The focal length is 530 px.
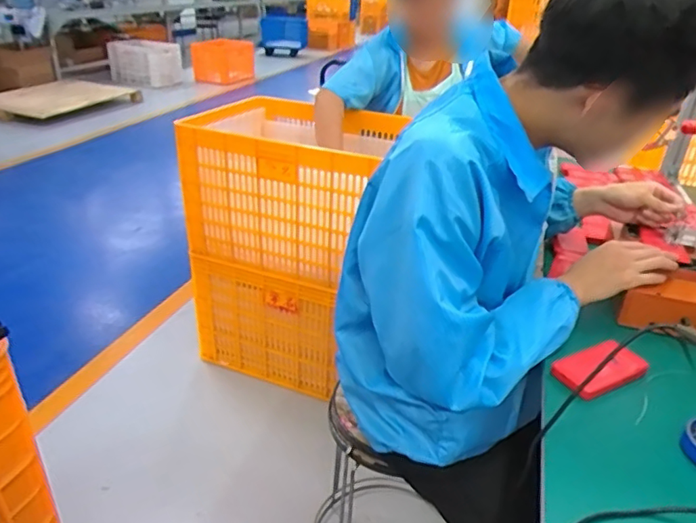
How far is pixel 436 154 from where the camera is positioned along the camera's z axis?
2.077ft

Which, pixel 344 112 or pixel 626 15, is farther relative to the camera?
pixel 344 112

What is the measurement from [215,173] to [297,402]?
0.677 m

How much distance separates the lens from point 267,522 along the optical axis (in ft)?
4.145

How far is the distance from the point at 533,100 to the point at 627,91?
0.113 metres

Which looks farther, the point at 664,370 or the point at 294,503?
the point at 294,503

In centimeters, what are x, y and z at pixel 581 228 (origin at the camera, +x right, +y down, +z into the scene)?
(46.4, -6.5, 106.2)

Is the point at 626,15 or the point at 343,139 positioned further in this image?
the point at 343,139

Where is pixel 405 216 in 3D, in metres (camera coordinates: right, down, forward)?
(0.070, -0.055, 0.648)

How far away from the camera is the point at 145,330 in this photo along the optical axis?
6.011 feet

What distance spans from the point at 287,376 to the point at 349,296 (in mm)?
953

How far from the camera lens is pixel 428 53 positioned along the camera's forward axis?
1.696m

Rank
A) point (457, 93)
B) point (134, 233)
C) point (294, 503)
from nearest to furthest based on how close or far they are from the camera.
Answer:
point (457, 93) < point (294, 503) < point (134, 233)

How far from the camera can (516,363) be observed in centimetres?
68.8

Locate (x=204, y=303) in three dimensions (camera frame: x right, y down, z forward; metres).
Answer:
(-0.449, 0.130, 1.674)

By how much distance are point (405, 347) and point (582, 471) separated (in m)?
0.252

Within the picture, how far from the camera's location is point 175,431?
56.32 inches

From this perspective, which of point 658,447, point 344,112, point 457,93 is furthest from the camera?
point 344,112

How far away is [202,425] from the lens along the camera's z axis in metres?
1.444

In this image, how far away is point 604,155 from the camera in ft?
2.394

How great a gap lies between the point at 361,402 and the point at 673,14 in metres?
0.657

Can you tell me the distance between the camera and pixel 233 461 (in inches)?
53.71

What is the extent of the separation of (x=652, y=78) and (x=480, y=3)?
3.978 ft
